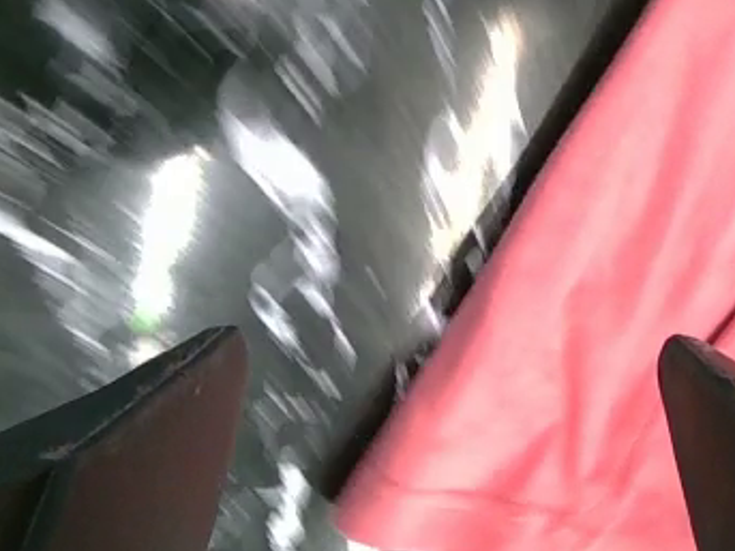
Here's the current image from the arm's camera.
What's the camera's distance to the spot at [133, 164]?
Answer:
Its depth is about 193 mm.
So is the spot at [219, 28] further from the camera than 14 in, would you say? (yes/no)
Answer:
No.
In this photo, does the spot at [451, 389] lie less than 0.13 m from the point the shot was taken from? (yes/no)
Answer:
No.
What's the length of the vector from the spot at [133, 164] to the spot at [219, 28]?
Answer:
Best guess: 36 mm.
